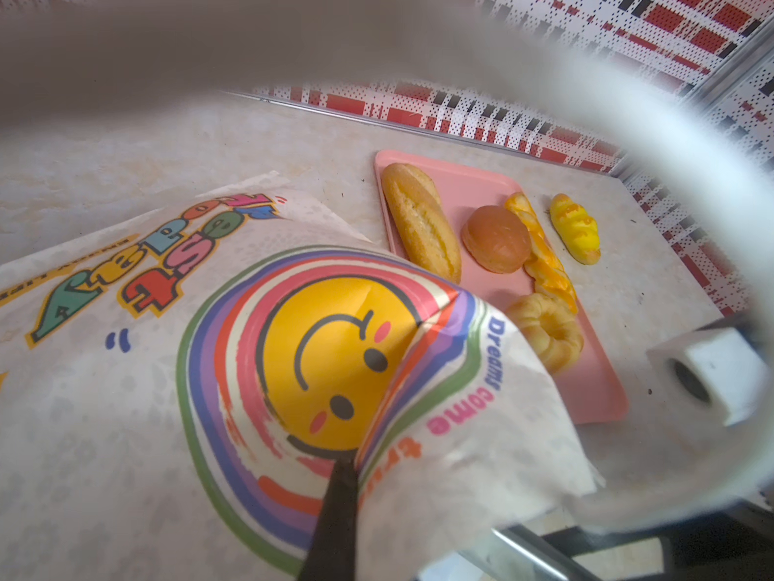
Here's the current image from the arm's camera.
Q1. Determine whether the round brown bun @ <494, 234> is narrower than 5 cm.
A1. no

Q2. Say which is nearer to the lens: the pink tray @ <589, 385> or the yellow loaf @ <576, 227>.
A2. pink tray

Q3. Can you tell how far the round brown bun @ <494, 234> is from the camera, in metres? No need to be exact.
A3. 0.42

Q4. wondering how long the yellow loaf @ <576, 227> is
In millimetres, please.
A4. 120

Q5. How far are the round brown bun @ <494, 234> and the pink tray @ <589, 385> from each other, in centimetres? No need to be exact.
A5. 20

